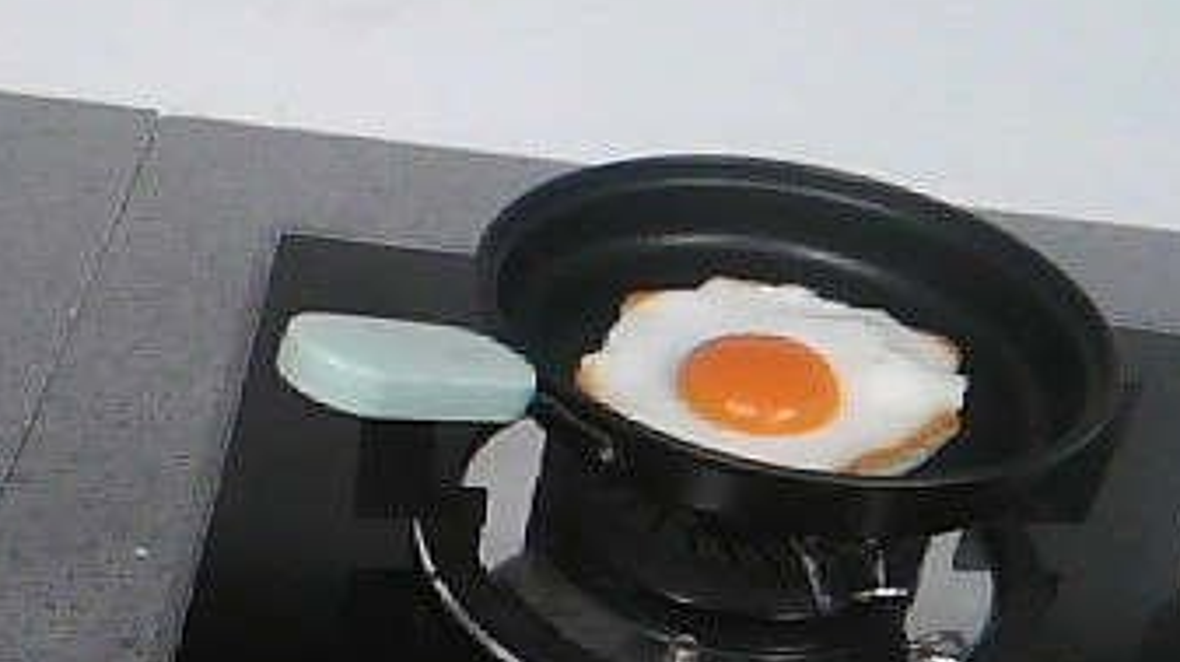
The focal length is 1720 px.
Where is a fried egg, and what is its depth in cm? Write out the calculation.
Location: (782, 376)
Edges: (612, 332), (958, 418)
Size in pixels = sqrt((958 - 612)^2 + (418 - 332)^2) = 357 px
Physical size: about 9.1 cm
Distance = focal length * physical size / size in pixels = 1720 * 9.1 / 357 = 43.8 cm
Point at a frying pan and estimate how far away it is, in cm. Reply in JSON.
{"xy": [649, 222], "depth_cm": 50.2}
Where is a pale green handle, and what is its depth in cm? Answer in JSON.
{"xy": [379, 369], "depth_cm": 34.5}
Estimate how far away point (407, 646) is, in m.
0.453
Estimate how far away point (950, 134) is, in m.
0.692
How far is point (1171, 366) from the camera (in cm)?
61.3
